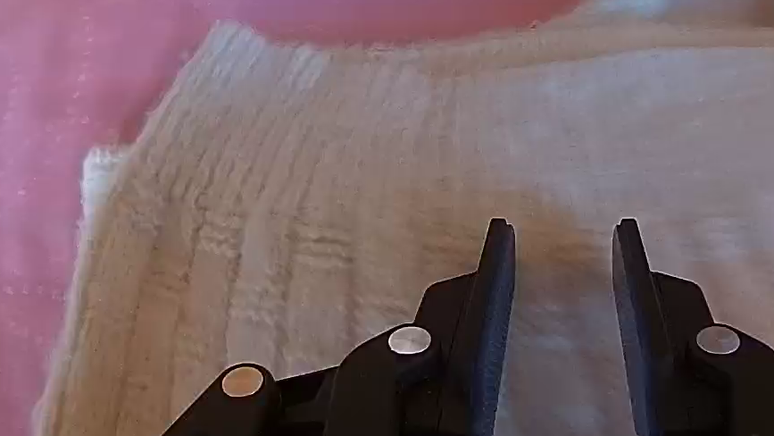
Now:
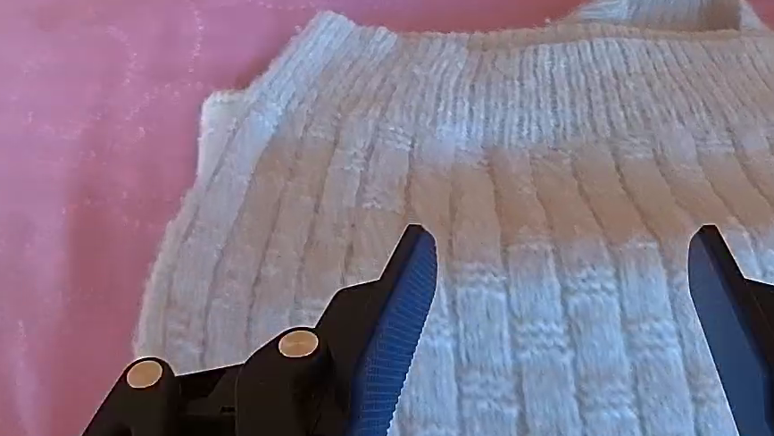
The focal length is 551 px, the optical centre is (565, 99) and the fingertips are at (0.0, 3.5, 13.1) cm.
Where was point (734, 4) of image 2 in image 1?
out of view
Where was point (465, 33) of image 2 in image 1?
[428, 46]
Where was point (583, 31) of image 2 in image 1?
[605, 38]
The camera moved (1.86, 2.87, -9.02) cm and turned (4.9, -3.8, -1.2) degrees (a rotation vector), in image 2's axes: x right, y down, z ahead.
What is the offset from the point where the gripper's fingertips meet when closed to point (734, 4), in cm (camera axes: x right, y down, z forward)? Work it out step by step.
Same point in image 1: out of view, so can't triangulate
Depth by eye ≈ 33.5 cm
Right of the camera ≈ 10.7 cm
Down from the camera ≈ -6.0 cm
From the fingertips = (right, down, depth) - fingertips = (10.7, -6.0, 33.5) - (0.0, 3.5, 13.1) = (10.7, -9.5, 20.4) cm
Would closing now pinch that exact spot? no
